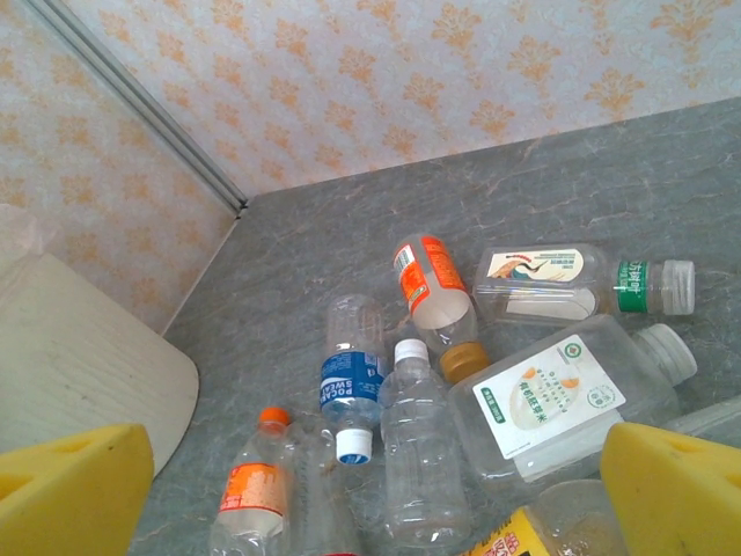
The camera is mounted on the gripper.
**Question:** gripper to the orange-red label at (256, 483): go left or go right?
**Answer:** In this image, the orange-red label at (256, 483) sits on the gripper's left.

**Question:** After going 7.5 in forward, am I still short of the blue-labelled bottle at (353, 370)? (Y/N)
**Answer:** Y

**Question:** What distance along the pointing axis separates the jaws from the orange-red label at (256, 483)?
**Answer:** Looking down the gripper's axis, the fingertips are behind the orange-red label at (256, 483) by 8.1 in.

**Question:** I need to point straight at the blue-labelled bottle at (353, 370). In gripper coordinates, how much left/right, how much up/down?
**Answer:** In the tool frame, pointing the fingers straight at the blue-labelled bottle at (353, 370) calls for a shift of 0.8 in left and 7.1 in down.

